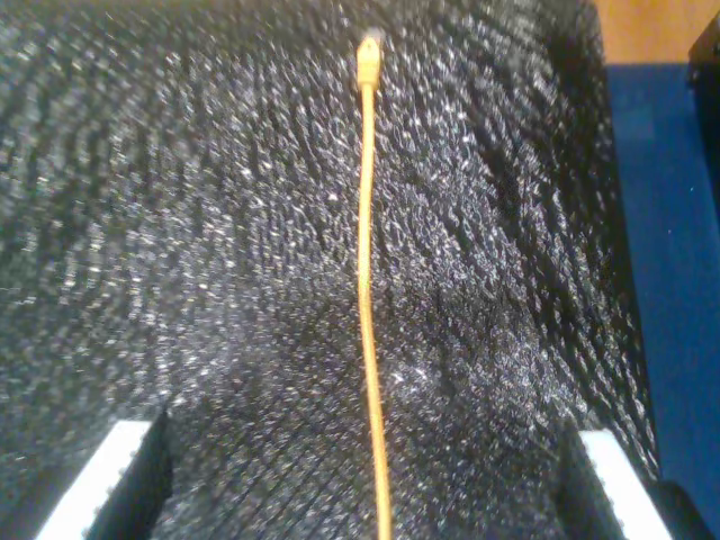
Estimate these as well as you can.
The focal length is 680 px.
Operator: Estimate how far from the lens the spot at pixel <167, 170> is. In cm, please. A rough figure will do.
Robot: 37
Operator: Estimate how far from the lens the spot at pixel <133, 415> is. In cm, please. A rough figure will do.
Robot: 34
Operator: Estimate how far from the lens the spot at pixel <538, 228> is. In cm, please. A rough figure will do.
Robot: 37
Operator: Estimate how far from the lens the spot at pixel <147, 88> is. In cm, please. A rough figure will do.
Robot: 38
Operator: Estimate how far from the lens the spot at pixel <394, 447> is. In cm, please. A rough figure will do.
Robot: 34
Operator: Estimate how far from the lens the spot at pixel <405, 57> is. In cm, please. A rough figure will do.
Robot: 40
